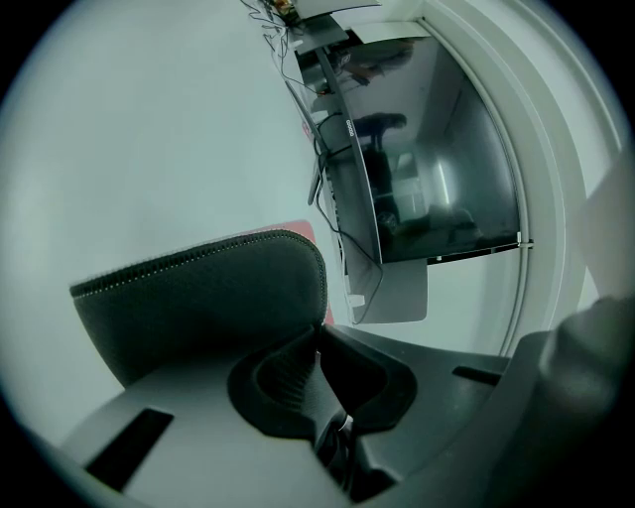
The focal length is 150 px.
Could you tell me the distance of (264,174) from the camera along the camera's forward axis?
0.16 meters

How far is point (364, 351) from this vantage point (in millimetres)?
63

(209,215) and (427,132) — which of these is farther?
(427,132)

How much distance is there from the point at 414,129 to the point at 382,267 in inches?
14.09

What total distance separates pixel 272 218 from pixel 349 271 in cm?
34.1

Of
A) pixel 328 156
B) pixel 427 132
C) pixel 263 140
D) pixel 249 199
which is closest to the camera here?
pixel 249 199

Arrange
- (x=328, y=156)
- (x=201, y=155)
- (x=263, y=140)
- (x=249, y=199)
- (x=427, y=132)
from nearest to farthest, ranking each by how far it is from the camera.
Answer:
(x=201, y=155), (x=249, y=199), (x=263, y=140), (x=427, y=132), (x=328, y=156)

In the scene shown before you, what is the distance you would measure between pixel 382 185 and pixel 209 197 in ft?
0.98

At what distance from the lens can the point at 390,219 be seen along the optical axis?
0.29 metres

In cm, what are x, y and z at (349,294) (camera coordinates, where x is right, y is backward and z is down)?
(10.3, -47.1, 13.5)

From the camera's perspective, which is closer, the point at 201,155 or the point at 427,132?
the point at 201,155

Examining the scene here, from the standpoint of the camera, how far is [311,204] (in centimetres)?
28.9

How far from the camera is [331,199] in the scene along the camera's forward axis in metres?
0.44

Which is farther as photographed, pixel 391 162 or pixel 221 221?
pixel 391 162

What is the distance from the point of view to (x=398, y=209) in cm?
27.8

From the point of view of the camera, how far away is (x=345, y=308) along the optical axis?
45.2cm

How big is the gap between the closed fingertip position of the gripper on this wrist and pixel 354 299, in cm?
38.5

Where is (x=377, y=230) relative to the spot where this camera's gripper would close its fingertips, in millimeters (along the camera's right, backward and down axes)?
(116, -190, -99)

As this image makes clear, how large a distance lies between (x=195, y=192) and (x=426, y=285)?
1.727 feet

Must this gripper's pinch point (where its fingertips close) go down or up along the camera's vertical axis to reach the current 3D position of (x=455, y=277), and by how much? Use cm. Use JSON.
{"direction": "down", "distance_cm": 7.2}

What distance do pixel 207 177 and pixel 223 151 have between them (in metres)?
0.04

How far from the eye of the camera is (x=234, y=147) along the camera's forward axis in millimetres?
121

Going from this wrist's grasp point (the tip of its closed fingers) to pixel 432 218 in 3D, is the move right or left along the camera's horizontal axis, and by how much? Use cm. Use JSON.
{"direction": "right", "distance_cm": 22.1}

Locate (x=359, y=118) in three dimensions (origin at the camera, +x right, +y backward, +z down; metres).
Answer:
(0.093, -0.264, -0.299)

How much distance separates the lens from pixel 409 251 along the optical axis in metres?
0.28

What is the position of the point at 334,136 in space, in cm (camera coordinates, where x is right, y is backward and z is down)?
(4.8, -36.2, -32.7)

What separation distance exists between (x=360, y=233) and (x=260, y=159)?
0.34 meters
